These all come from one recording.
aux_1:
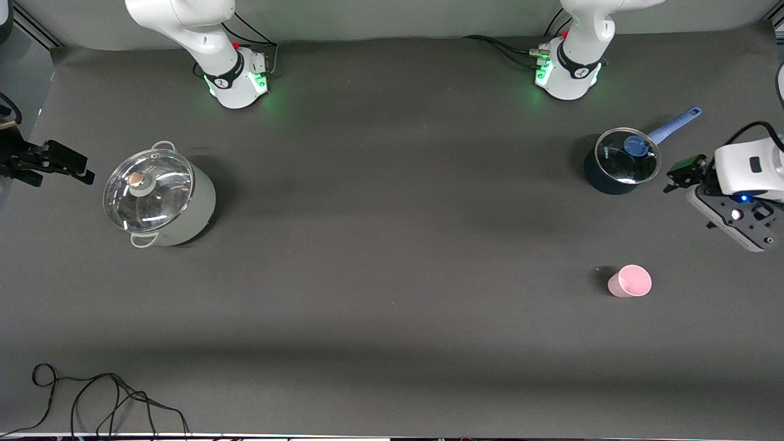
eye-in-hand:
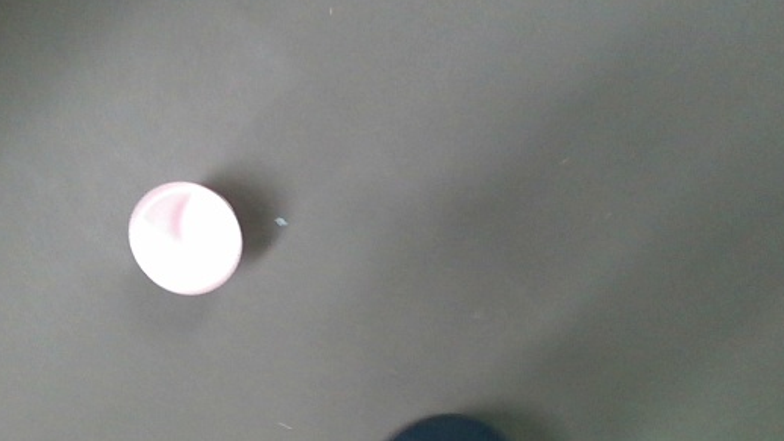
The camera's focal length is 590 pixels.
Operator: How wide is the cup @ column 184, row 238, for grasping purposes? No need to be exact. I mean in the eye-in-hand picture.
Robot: about 78 millimeters
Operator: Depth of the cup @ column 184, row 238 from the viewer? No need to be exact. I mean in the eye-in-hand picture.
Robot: about 429 millimeters
